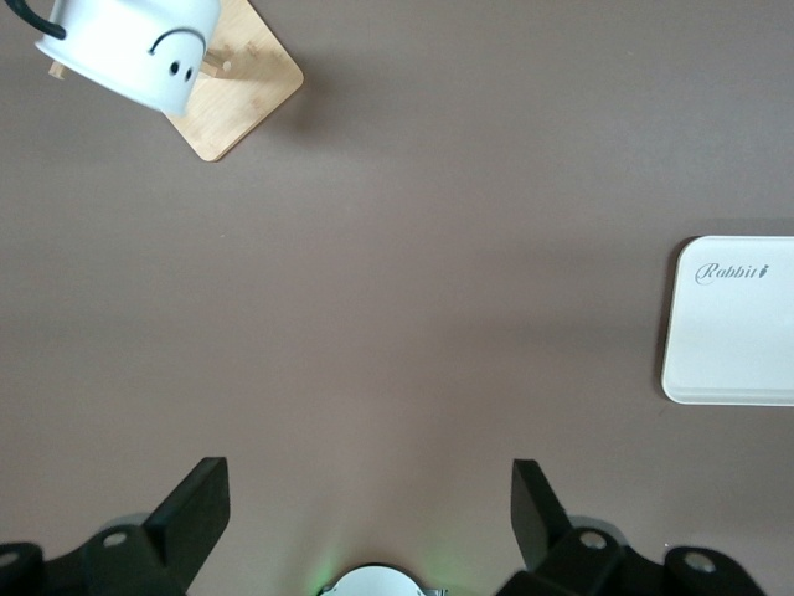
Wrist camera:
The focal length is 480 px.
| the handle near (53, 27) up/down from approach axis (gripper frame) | up: 21.6 centimetres |
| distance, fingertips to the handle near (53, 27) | 32.7 centimetres |
